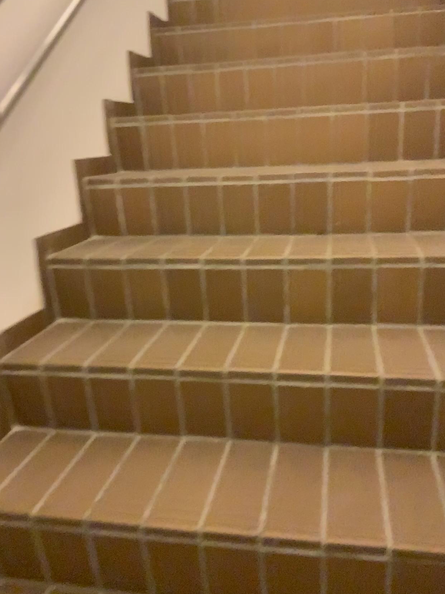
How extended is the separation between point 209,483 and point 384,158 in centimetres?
115

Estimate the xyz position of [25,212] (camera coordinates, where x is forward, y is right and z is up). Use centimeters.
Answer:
(148, -51, 22)

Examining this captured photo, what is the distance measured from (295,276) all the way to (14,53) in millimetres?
888

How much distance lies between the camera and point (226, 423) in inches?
49.8

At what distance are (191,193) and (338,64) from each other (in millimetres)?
890

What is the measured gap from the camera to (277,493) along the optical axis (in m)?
1.10

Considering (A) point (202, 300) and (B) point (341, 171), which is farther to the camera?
(B) point (341, 171)

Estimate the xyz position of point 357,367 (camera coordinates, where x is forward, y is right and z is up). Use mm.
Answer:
(1211, 283, -148)

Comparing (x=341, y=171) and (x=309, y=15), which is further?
(x=309, y=15)

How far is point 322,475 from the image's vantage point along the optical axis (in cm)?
115

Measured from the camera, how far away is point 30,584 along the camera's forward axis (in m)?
1.13

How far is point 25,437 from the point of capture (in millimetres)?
1342

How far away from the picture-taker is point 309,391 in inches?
46.8

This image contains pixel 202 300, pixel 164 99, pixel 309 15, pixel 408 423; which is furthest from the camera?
pixel 309 15

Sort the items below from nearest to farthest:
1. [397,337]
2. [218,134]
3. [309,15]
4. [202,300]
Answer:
[397,337]
[202,300]
[218,134]
[309,15]

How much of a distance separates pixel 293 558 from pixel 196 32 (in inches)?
86.4

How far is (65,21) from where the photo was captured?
1650 millimetres

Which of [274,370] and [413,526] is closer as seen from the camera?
[413,526]

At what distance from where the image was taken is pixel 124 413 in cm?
130

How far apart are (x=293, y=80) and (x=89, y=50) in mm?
743

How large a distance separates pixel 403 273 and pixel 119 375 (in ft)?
2.30

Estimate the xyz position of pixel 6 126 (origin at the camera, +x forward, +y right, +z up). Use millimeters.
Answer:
(1382, -523, 413)

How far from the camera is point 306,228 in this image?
166cm
